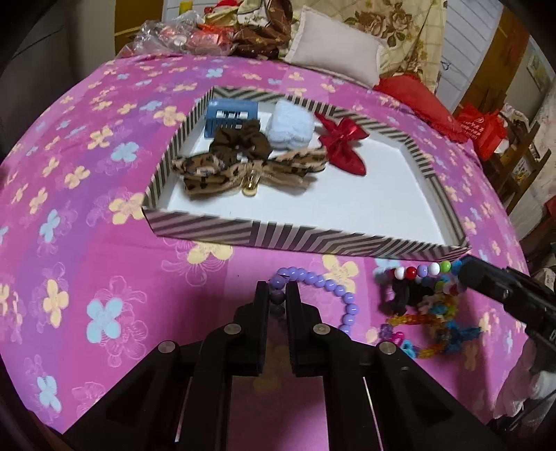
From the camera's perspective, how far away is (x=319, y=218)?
194 millimetres

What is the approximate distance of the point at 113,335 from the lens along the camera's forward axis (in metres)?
0.105

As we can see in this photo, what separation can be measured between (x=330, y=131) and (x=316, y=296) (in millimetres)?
211

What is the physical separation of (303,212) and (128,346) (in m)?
0.182

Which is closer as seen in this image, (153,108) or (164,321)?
(164,321)

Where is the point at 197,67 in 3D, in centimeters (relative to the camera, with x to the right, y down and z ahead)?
(-20.5, -41.9, 38.8)

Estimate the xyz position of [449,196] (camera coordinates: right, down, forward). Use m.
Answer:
(0.230, -0.049, 0.217)

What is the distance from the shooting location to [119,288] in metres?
0.124

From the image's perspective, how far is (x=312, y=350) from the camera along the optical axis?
71 mm

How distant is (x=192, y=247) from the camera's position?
15.6 cm

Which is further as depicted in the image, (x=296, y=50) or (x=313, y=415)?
(x=296, y=50)

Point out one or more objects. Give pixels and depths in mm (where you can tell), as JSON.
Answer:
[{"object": "multicolour bead scrunchie", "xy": [423, 270], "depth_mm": 140}, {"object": "purple bead bracelet", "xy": [334, 295]}, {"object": "striped tray", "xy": [313, 239], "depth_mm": 150}, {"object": "bedspread", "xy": [104, 243], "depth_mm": 137}]

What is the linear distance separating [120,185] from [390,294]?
281 millimetres

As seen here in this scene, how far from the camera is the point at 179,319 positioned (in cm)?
12.6

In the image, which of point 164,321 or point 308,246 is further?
point 308,246

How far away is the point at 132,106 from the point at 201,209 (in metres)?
0.281

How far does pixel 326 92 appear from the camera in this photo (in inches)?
14.52

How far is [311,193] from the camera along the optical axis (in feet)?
0.683
